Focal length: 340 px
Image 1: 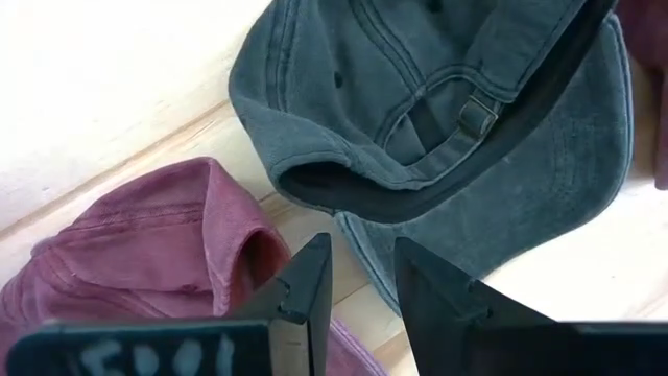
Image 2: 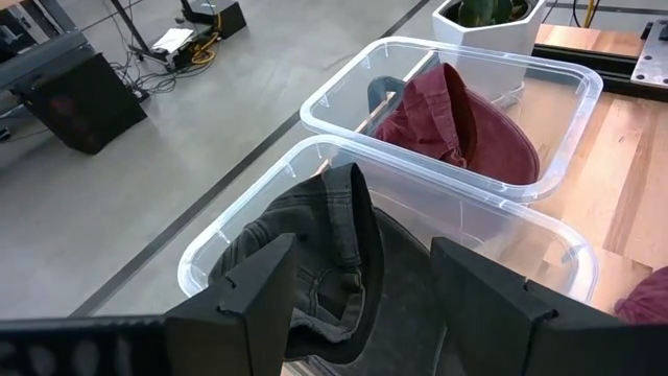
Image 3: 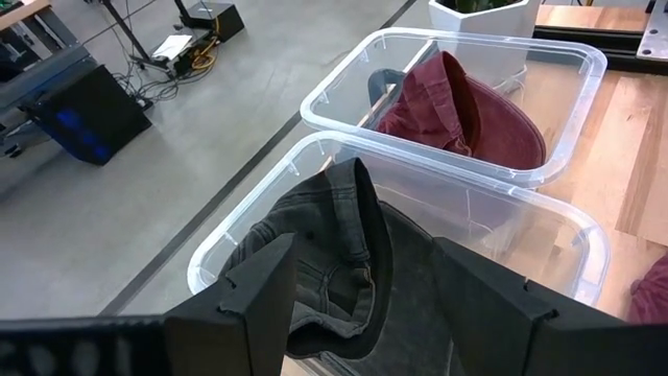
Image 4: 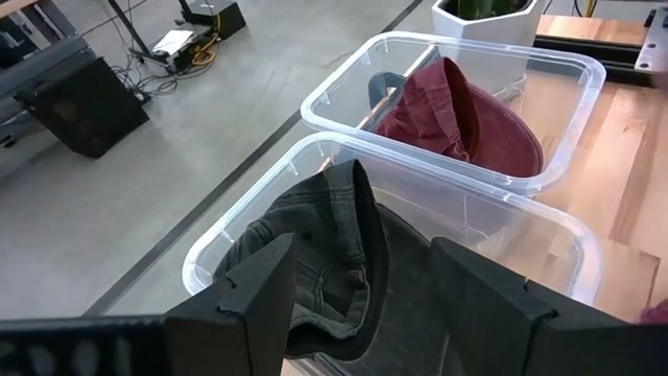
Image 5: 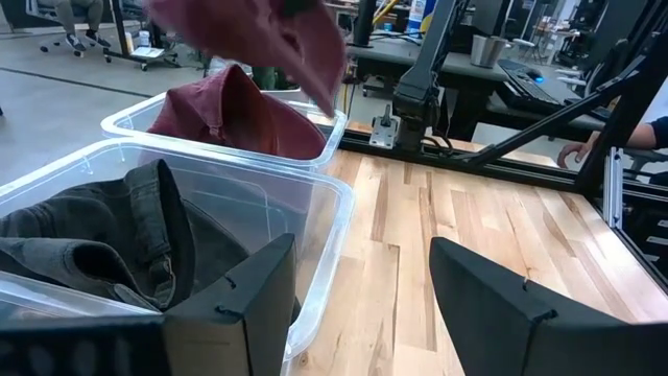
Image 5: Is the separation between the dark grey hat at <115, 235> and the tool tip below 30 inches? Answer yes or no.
yes
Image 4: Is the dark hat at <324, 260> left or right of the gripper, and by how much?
left by 0.9 inches
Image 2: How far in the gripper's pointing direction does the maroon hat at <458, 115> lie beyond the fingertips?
about 11.0 inches
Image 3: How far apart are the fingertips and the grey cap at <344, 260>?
about 8.7 inches
